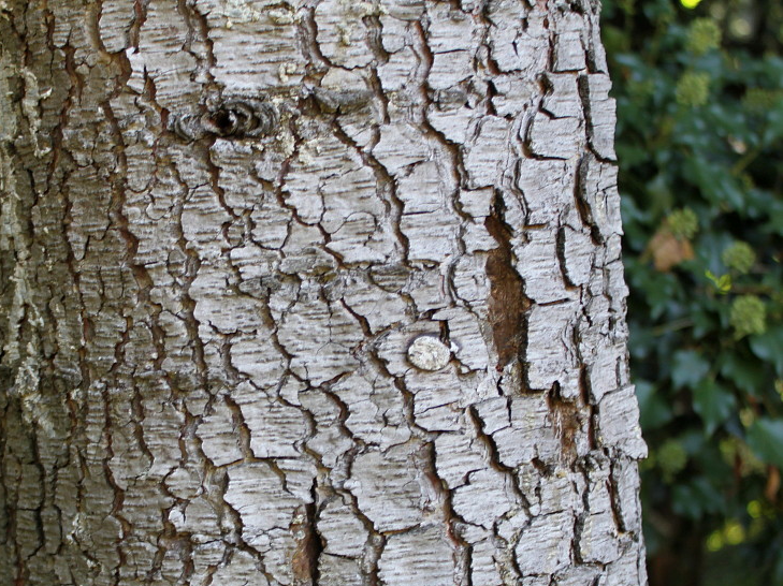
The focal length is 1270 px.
What width must the gripper clear to close on the ivy leaf at (712, 404)?
A: 17.8 centimetres
B: 4.7 centimetres
C: 9.2 centimetres
D: 34.5 centimetres

B

how big is the dark crevice in bark at (504, 290) lengthwise
A: 19.1 centimetres
B: 10.3 centimetres

B

Give an estimate of the overall length of the knot on trunk.
A: 13.1 centimetres
B: 6.0 centimetres

B

depth of the ivy leaf at (712, 404)
A: 222.7 centimetres
B: 117.6 centimetres

B

Tell me how wide the dark crevice in bark at (504, 290) is. Use centimeters.

2.0 centimetres

Camera distance of the dark crevice in bark at (504, 290)?
A: 37.4 centimetres
B: 18.0 centimetres
C: 77.9 centimetres
D: 162.3 centimetres

C

i need the depth for the knot on trunk
A: 36.6 centimetres
B: 74.5 centimetres
C: 52.2 centimetres
D: 106.3 centimetres

B

